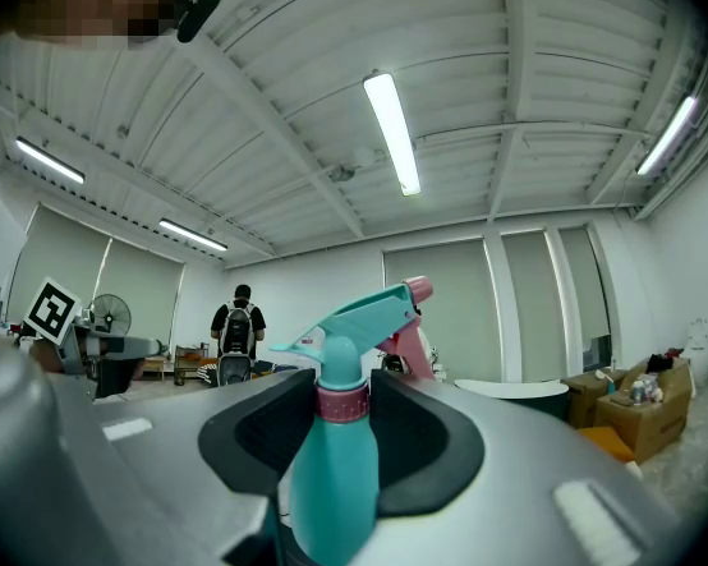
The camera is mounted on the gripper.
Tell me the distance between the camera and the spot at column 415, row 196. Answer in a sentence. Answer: It's 7.5 ft away.
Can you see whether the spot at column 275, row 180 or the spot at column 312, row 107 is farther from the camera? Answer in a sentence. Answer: That would be the spot at column 275, row 180.
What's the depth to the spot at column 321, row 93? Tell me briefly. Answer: Estimated at 3.5 ft.
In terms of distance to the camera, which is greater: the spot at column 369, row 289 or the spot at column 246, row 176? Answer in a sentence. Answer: That's the spot at column 369, row 289.
